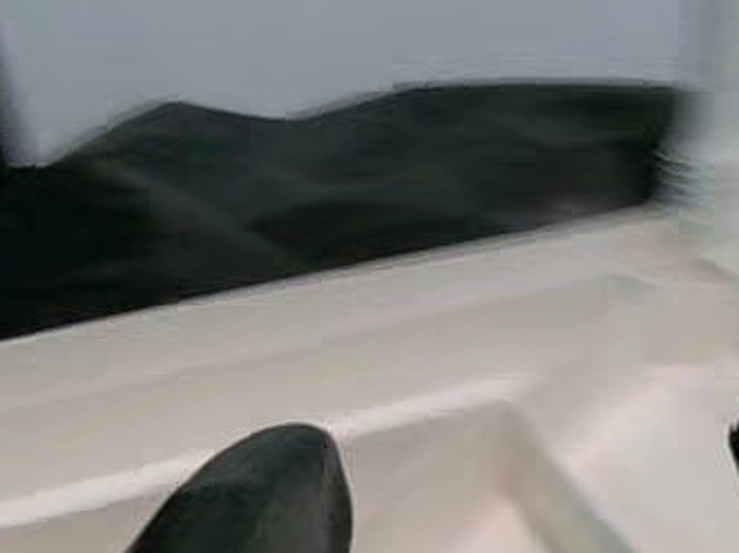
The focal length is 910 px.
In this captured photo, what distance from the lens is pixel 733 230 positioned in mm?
329

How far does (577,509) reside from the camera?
214 millimetres

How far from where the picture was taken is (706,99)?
0.34 meters

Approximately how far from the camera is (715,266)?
0.33m

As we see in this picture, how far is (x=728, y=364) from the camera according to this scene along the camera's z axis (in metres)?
0.29

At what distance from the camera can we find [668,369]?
0.29 m

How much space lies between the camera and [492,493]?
23.4 cm
